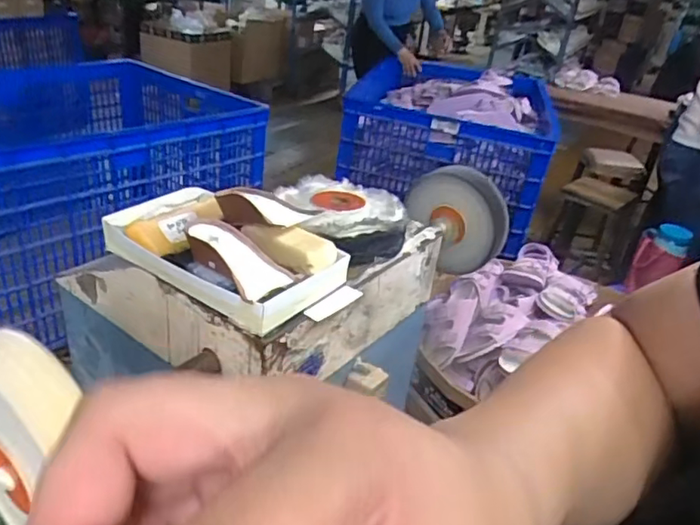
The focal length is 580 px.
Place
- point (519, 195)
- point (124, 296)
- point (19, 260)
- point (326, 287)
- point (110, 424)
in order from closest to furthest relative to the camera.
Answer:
point (110, 424), point (326, 287), point (124, 296), point (19, 260), point (519, 195)

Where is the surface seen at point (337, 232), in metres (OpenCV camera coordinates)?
(-0.019, -0.045, 0.872)

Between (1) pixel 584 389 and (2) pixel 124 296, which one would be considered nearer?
(1) pixel 584 389

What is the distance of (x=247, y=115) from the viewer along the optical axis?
2185 mm

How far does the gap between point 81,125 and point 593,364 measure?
2539mm

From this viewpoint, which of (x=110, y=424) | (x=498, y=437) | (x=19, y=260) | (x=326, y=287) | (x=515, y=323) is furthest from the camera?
(x=19, y=260)

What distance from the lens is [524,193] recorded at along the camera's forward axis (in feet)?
8.30

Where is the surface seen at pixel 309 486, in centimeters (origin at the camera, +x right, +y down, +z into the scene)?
(-0.9, 5.3, 13.5)

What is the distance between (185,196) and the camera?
37.23 inches

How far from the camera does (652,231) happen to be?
6.587 feet

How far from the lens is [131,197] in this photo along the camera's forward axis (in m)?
2.00

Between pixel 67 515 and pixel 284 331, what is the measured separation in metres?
0.62

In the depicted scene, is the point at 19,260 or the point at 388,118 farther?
the point at 388,118

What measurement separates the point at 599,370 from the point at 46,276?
5.841 ft

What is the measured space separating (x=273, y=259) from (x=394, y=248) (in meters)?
0.22

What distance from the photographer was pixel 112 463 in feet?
0.46

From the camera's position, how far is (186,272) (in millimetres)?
750

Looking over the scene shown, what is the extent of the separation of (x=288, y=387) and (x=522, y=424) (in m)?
0.14

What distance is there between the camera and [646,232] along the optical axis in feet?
6.59

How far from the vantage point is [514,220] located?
8.416 ft

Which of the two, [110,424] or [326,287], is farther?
[326,287]

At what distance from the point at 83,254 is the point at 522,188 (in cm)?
176.7

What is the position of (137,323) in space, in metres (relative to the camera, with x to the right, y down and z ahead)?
(-0.335, 0.096, 0.906)
